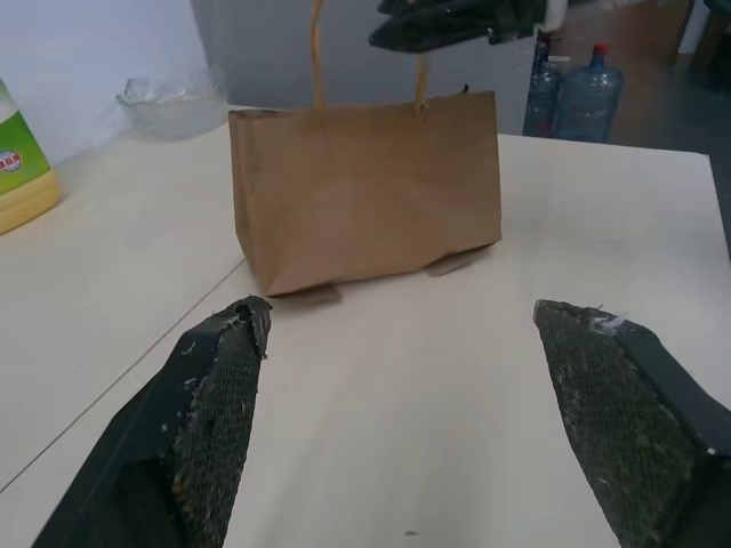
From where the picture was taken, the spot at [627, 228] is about 40.4 cm away.
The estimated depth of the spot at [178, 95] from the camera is 75.6 cm.
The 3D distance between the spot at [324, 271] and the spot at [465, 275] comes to 11.6 cm.
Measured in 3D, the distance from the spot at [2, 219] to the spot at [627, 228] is 63.2 cm.
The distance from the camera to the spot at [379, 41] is 29.0 cm.
